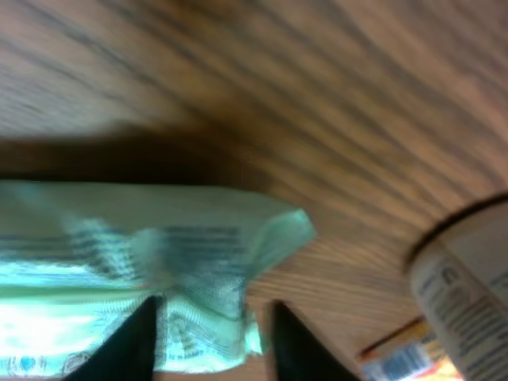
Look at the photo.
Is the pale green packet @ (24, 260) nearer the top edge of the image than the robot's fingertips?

yes

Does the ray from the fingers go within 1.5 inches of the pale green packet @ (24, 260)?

no

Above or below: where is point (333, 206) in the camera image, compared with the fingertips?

above

